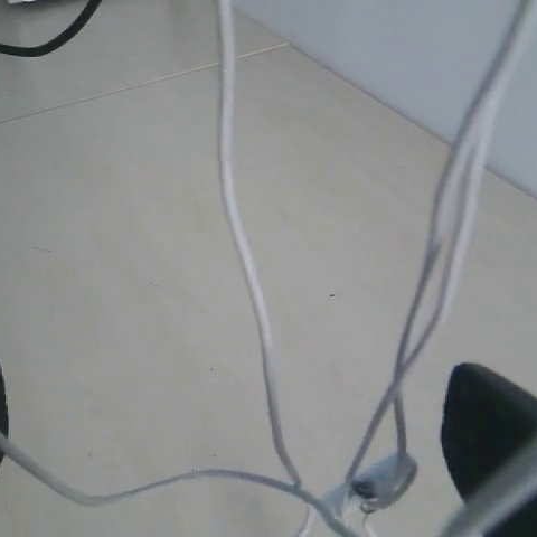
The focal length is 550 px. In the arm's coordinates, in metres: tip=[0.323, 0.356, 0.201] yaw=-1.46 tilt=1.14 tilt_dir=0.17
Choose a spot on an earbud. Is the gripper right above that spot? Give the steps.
Earbud: at (380, 482)
Where the gripper would land: below the image
Gap right in the image ≈ 0.071 m
Gap up in the image ≈ 0.078 m
Image right, in the arm's axes = (cos(yaw), sin(yaw)) = (cos(-1.46), sin(-1.46)) = (0.111, -0.994)
Image up, in the arm's axes = (-sin(yaw), cos(yaw)) = (0.994, 0.111)
Move = gap right × image right + gap up × image up = 0.071 × (0.111, -0.994) + 0.078 × (0.994, 0.111) = (0.085, -0.062) m
Goal = tip + move = (0.323, 0.356) + (0.085, -0.062) = (0.408, 0.294) m
Distance to move = √(0.085² + (-0.062)²) = 0.105 m
Lined up (within 0.02 m)? 0.105 ≥ 0.02, so no
